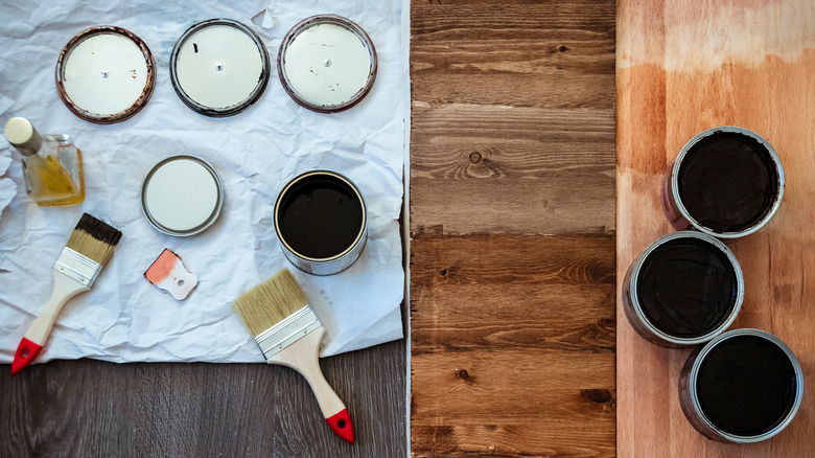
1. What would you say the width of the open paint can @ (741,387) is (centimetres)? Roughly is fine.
I'd put it at 11 centimetres.
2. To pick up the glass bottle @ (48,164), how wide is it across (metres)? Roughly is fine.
0.06 metres
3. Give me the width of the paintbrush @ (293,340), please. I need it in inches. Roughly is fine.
Close to 3 inches.
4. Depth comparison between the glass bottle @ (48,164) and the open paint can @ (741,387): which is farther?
The farther one is the glass bottle.
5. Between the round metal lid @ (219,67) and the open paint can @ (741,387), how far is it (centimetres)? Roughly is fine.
It's about 61 centimetres.
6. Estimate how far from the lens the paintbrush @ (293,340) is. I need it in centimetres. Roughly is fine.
About 79 centimetres from the camera.
